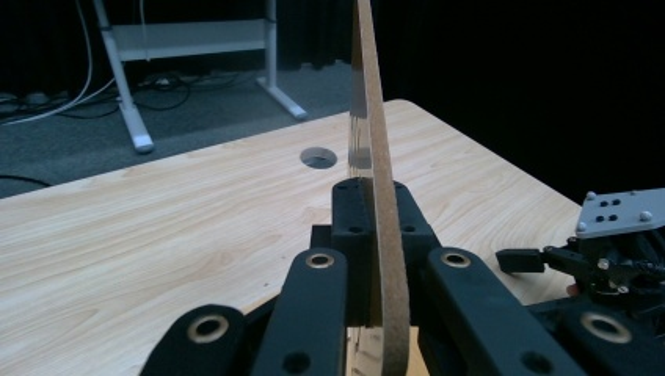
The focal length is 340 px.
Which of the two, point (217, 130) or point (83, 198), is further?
point (217, 130)

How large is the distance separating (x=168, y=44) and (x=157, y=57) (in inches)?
2.87

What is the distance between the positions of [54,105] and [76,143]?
33.3cm

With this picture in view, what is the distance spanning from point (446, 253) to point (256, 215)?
1.007ft

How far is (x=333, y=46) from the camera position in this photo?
219.4cm

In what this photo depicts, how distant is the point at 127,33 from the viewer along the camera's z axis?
4.470 feet

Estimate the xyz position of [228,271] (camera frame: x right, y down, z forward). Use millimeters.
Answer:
(-94, 75, 307)

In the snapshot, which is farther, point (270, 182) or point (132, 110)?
point (132, 110)

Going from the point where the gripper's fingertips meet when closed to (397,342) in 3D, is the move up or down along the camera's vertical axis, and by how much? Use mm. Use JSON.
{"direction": "down", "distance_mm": 20}

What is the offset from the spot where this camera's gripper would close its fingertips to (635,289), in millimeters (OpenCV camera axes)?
(190, 59, 109)

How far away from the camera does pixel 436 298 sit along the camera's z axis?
0.067 metres

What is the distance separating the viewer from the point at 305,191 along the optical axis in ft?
1.311

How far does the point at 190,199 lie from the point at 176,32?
139.3cm

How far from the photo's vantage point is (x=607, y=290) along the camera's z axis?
23.7 cm

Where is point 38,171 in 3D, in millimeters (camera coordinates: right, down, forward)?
(-1036, -60, 1189)

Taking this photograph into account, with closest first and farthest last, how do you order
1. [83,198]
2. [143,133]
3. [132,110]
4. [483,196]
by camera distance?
[83,198]
[483,196]
[143,133]
[132,110]

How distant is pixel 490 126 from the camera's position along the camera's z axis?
1.017m

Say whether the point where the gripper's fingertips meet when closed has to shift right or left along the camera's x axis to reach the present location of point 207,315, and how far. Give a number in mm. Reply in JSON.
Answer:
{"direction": "left", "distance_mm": 31}

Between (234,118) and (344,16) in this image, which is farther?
(344,16)

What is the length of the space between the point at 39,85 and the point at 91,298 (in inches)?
66.53

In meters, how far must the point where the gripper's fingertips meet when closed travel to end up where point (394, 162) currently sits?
0.364

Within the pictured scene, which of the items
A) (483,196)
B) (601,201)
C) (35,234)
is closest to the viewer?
(601,201)

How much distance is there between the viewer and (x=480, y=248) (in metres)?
0.367

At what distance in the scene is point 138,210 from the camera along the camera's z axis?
0.346 metres

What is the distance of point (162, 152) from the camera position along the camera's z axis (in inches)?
53.61

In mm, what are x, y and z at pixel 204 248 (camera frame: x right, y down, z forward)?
(-121, 57, 322)
